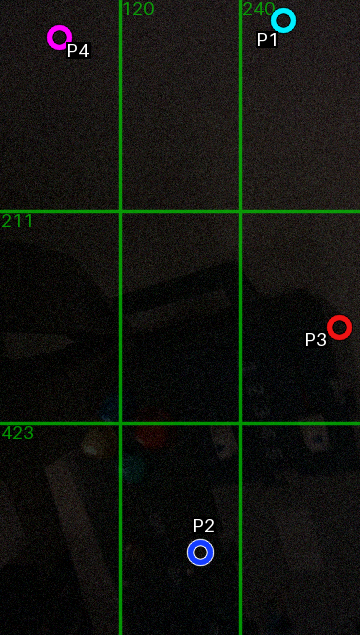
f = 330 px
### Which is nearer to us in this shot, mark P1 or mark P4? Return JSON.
{"estimate": "mark P1"}

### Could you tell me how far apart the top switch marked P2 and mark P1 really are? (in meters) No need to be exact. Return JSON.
{"estimate_m": 0.41}

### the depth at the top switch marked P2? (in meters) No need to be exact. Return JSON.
{"estimate_m": 0.24}

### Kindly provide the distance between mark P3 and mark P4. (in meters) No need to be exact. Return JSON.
{"estimate_m": 0.34}

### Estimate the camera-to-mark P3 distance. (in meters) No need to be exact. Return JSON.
{"estimate_m": 0.19}

